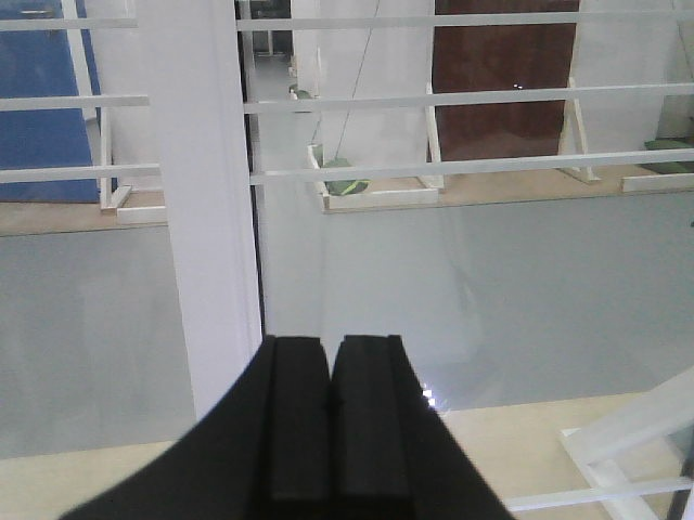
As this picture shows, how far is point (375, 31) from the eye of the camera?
0.532m

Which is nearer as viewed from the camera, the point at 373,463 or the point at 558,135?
the point at 373,463

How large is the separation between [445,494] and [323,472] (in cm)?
1.7

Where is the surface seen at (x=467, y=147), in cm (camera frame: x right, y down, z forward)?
(12.3, -8.2, 50.2)

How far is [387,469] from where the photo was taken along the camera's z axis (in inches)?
2.94

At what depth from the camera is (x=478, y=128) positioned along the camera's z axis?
49.6 cm

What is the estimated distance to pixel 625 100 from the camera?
504 millimetres

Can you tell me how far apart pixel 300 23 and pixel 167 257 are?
0.249m

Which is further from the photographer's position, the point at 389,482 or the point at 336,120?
the point at 336,120

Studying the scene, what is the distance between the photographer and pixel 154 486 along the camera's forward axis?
7.4cm

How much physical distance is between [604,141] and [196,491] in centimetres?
54.1

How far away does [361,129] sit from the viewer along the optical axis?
19.20 inches

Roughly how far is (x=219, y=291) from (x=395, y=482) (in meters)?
0.457

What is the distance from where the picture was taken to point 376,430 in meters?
0.082

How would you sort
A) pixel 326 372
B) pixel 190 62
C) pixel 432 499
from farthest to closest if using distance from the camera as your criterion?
pixel 190 62 > pixel 326 372 > pixel 432 499

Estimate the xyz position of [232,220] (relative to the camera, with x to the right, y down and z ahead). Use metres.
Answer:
(-0.094, -0.014, 0.488)

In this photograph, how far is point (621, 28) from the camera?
19.43 inches

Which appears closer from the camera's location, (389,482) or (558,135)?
(389,482)

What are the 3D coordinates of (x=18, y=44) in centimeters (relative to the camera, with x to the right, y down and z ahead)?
(-25.9, -15.6, 44.1)

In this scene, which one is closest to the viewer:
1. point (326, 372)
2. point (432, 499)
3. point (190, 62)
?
point (432, 499)

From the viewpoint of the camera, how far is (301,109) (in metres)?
0.473

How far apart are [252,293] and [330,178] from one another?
0.134 meters

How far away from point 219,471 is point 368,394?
0.027m
